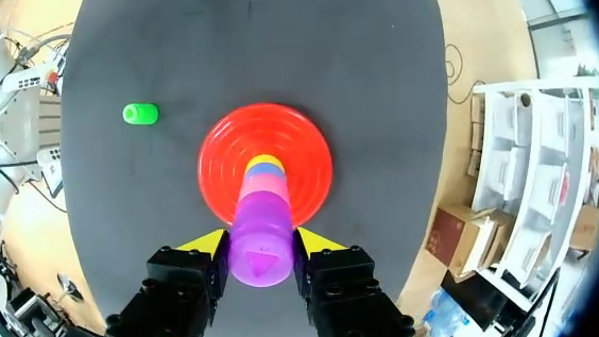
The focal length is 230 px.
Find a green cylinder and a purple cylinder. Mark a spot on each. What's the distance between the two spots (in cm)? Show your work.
Green cylinder: pixel (138, 114), depth ~ 23.6 cm
Purple cylinder: pixel (261, 234), depth ~ 9.7 cm
Gap in the image plane ~ 17.3 cm
Depth gap = 23.6 - 9.7 = 13.9 cm
Straight-line distance = sqrt(gap in the image plane**2 + depth gap**2) = sqrt(17.3**2 + 13.9**2) = 22.2 cm
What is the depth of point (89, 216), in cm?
31.4
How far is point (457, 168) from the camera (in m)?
1.057
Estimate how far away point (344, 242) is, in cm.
30.9
